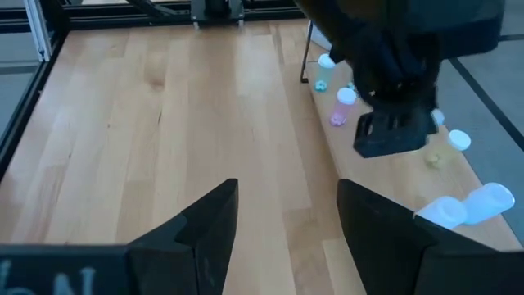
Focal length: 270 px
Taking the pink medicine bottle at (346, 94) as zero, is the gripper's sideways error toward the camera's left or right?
Left
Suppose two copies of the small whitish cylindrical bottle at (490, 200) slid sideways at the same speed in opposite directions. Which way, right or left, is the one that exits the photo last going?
Left
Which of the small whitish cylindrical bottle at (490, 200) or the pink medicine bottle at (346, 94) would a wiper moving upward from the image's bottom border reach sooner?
The small whitish cylindrical bottle
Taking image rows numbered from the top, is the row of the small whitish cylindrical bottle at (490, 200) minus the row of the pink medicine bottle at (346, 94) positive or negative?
Positive
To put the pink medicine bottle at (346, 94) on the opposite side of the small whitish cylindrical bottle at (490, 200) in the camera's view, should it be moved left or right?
Right
